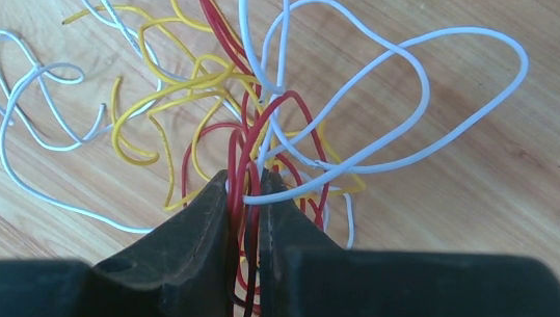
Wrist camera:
Which one is more distant from the lens: the point at (344, 52) or the point at (47, 151)?
That would be the point at (47, 151).
Estimate the distance between the camera and the point at (152, 184).
Approximately 21.8 centimetres.
Which one is deeper in the image, the point at (29, 50) or the point at (504, 173)?
The point at (29, 50) is further.
depth of the point at (480, 289)
3.3 centimetres from the camera.
What's the distance between the point at (152, 184) and the point at (504, 173)?
My estimate is 15.6 centimetres.
What's the depth to the point at (485, 67)?
I'd say 16.9 centimetres.
